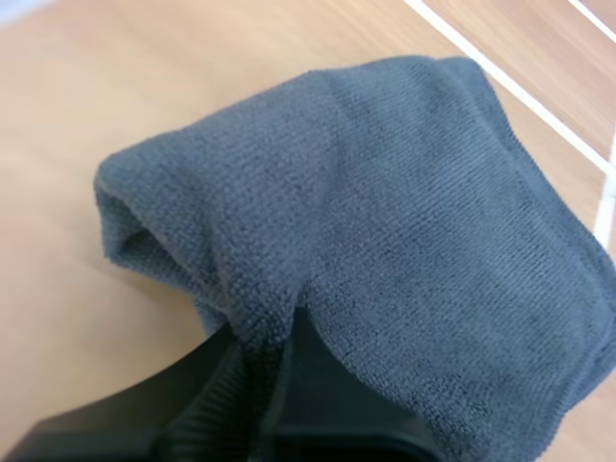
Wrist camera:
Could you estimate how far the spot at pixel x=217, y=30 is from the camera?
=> approximately 7.4 in
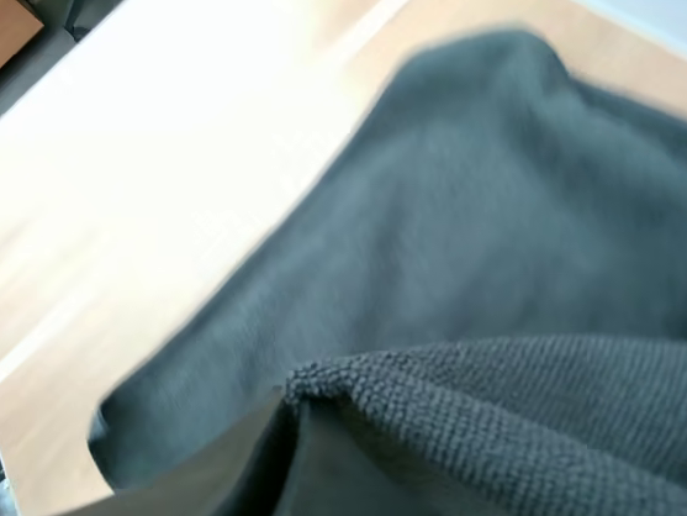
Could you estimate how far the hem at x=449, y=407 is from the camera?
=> approximately 4.5 in
